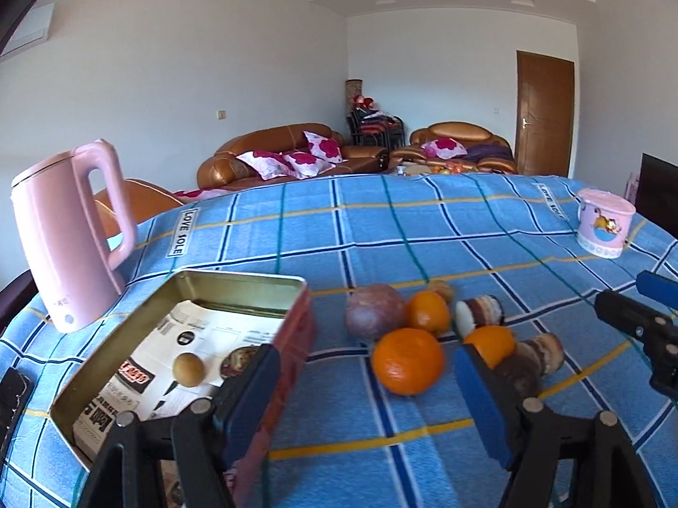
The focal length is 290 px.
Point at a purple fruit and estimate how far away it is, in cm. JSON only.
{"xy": [374, 312], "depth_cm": 19.2}
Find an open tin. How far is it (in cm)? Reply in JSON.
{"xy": [243, 281], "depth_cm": 23.3}
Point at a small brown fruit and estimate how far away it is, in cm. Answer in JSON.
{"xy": [188, 370], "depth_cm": 16.8}
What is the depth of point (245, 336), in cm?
22.7
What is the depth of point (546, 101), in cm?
289.6
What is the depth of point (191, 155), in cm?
201.8
